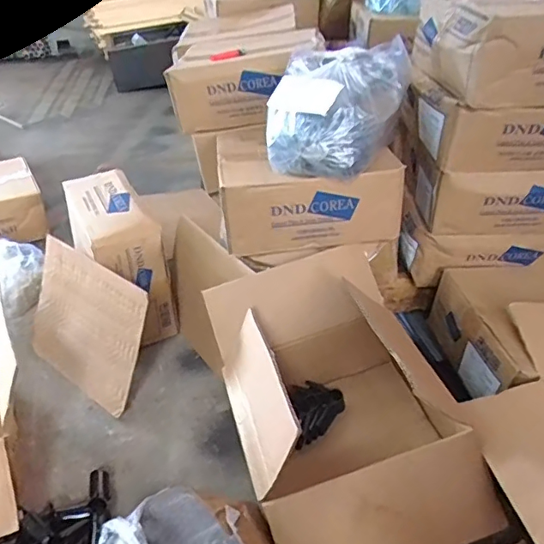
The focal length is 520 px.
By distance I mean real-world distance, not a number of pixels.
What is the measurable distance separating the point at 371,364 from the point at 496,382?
22.0cm

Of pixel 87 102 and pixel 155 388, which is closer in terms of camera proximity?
pixel 155 388

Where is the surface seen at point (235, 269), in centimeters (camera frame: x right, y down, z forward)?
(-7.2, -0.4, 102.3)

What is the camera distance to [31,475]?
891mm

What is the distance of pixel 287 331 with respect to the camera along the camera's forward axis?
96.2 centimetres

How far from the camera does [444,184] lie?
963 mm

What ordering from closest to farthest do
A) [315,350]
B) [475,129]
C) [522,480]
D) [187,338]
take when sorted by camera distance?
[522,480], [475,129], [315,350], [187,338]

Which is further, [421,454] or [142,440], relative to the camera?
[142,440]

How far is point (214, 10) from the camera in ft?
5.609

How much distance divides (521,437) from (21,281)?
3.484ft

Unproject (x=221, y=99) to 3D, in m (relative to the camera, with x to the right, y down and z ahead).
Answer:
(-0.109, -0.375, 1.137)

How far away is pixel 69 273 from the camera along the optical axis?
1036 mm

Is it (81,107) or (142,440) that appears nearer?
(142,440)

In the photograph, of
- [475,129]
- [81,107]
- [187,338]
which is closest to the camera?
[475,129]

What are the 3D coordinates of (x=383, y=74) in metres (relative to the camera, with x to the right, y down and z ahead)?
(0.197, -0.351, 0.924)

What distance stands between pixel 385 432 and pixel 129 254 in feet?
1.923

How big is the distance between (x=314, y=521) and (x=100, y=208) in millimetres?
738

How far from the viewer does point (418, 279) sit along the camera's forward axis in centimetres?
109.4

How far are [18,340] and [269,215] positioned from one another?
669mm

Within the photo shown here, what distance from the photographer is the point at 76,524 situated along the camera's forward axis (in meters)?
0.775

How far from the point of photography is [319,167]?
34.66 inches

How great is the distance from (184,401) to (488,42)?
860 millimetres

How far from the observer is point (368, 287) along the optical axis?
3.131 ft
